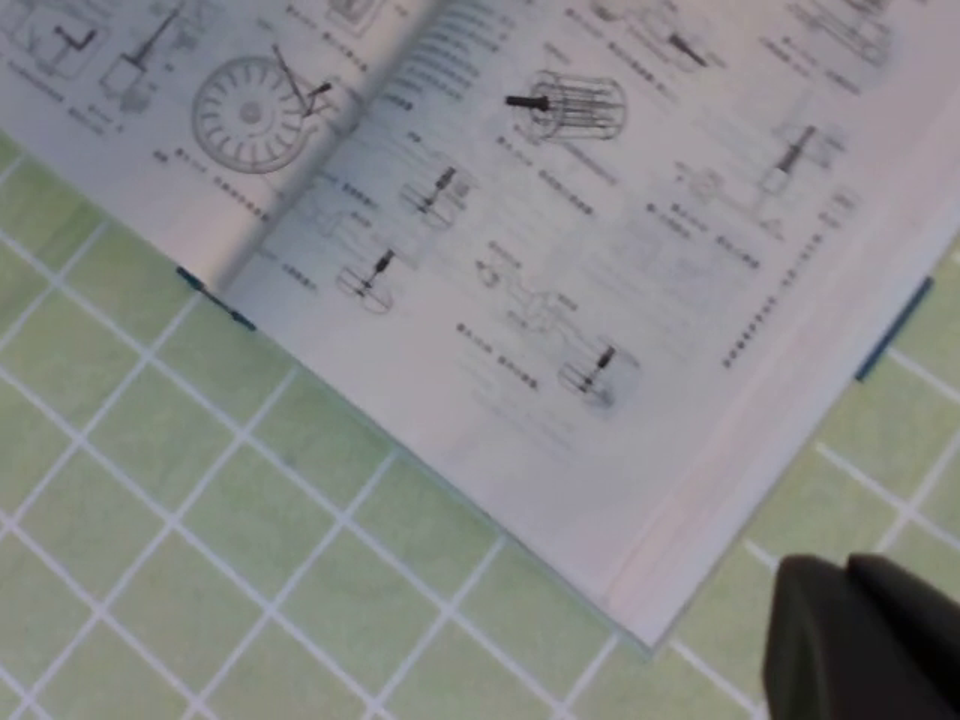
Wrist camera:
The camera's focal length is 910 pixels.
Question: Before I do anything, I need to know how wide the round diagram at x=248, y=113 is. [cm] Digits only.
Answer: 4.0

Question: Estimate depth: the round diagram at x=248, y=113. [cm] Digits only.
Answer: 33.4

